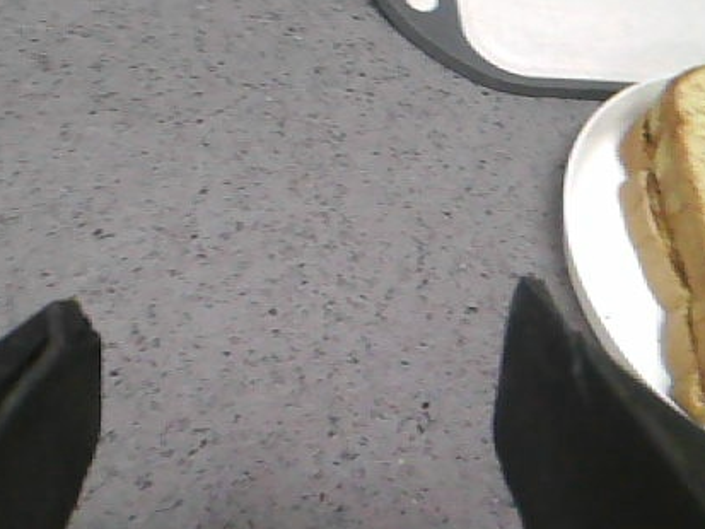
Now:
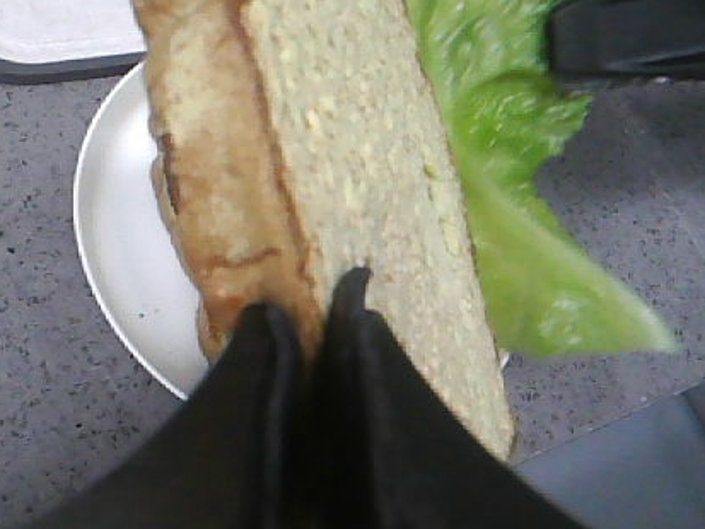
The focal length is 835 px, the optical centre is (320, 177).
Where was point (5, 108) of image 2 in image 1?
[495, 110]
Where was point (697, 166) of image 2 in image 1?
out of view
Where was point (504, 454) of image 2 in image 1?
out of view
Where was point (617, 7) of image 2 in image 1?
out of view
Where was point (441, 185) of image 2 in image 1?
out of view
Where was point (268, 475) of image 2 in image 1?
on the gripper
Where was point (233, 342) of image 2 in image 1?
on the gripper
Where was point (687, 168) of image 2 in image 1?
out of view
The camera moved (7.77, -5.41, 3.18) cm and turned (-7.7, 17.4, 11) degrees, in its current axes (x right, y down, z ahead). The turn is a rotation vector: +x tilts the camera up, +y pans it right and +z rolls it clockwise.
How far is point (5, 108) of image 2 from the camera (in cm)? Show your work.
Match in image 1: (495, 110)
Lens distortion: small
Without the rotation = (495, 110) rotated by (7.7, -17.4, -11) degrees = (214, -11)
Shift in x = 214 − 5 = 209 px
Pixels from centre = 214 − 320 = -106 px
Depth = (focal length × move right − pixels from centre × move ahead) / shift = (835 × 7.77 − (-106) × 3.18) / 209 = (6487.95 − (-337.08)) / 209 = 6825.03 / 209 = 32.7 cm
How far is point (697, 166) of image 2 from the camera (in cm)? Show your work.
Match in image 1: out of view, so can't triangulate
Depth by eye ≈ 43.8 cm
